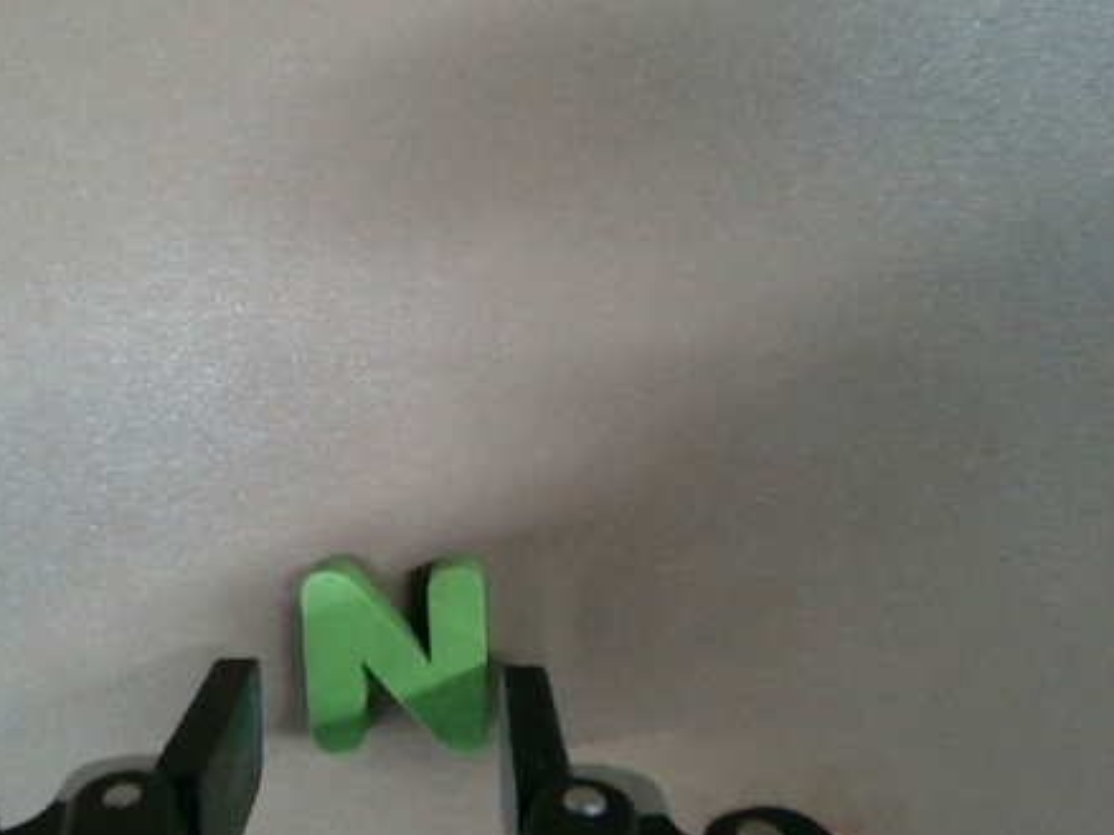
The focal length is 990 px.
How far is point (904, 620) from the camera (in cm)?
16.1
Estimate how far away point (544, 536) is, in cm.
16.2
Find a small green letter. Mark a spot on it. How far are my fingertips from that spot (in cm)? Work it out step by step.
Where the fingertips would meet: pixel (377, 745), depth ~ 16.4 cm
Small green letter: pixel (356, 635), depth ~ 15.9 cm
Forward = object depth - fingertip depth = 15.9 - 16.4 = -0.5 cm
Right of the fingertips ~ -0.3 cm
Down from the fingertips ~ -2.0 cm
Straight-line distance = sqrt(forward**2 + right**2 + down**2) = sqrt((-0.5)**2 + (-0.3)**2 + (-2.0)**2) = 2.1 cm
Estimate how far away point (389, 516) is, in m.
0.16
